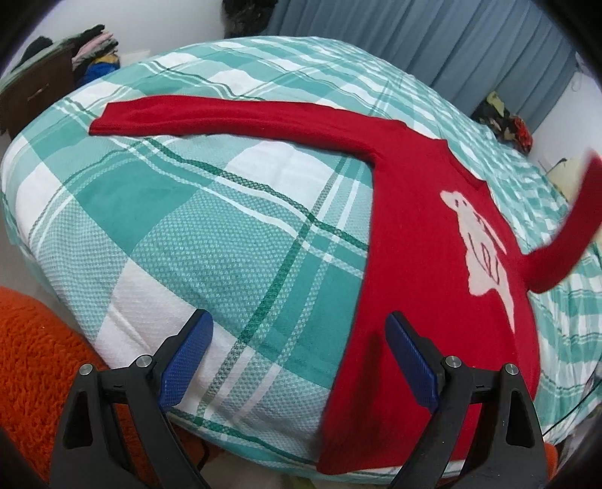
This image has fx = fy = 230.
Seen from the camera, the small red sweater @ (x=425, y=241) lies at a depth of 19.6 cm.
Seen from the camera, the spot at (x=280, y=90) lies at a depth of 32.3 cm.
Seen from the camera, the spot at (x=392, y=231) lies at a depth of 18.9 cm.
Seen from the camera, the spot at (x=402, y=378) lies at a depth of 12.6 cm.
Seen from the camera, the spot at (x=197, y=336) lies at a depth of 9.4 cm.
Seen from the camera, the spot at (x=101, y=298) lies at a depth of 10.4 cm.
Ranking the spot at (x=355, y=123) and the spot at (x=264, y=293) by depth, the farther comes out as the spot at (x=355, y=123).
